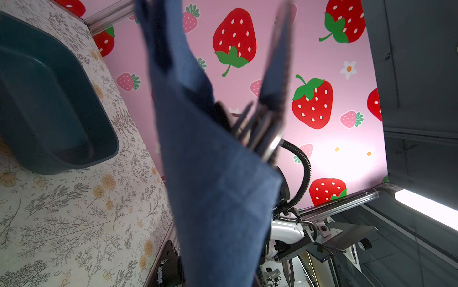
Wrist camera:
L/R offset to the teal plastic tray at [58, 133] from the tips?
=> 33 cm left
The teal plastic tray — depth?
=> approx. 32 cm
